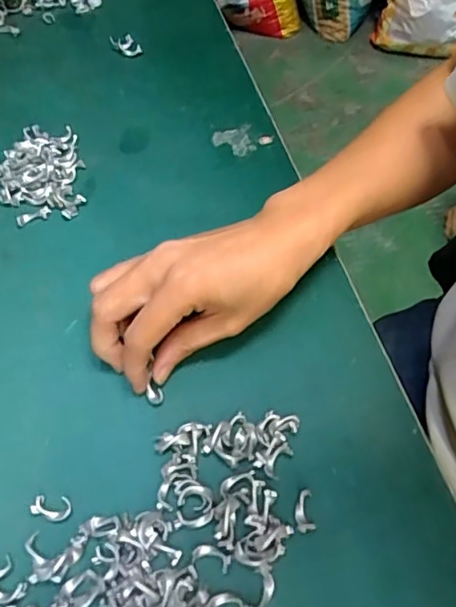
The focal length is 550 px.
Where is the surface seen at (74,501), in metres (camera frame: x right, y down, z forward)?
(-0.075, 0.097, 0.296)

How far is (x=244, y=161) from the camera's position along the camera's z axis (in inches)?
16.31

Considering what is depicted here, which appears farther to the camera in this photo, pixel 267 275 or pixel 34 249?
pixel 34 249

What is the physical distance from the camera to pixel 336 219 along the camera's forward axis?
32.3 cm

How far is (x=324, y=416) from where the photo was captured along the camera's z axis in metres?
0.315

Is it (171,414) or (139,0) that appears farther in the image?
(139,0)

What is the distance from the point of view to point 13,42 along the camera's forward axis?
0.479m

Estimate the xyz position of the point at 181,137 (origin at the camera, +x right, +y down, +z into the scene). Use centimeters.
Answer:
(-3.6, -13.1, 42.7)

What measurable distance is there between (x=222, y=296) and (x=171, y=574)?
0.434ft

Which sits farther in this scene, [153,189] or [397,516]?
[153,189]

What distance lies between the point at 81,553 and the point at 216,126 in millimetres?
302

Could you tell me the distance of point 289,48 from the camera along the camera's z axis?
1689 mm

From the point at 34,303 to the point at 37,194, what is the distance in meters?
0.084

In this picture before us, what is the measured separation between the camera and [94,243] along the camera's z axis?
0.376 metres

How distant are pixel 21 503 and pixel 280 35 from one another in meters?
1.771

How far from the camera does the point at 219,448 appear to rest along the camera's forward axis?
0.303 meters

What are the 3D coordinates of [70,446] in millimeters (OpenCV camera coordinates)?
(-82, 74, 310)

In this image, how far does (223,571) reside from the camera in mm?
278

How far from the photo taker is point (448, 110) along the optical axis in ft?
1.147

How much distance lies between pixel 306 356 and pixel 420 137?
0.163 metres

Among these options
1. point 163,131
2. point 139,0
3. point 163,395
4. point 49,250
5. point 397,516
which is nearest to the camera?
point 397,516

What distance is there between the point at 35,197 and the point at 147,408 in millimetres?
174

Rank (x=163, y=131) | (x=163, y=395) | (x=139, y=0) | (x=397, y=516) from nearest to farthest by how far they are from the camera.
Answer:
(x=397, y=516)
(x=163, y=395)
(x=163, y=131)
(x=139, y=0)
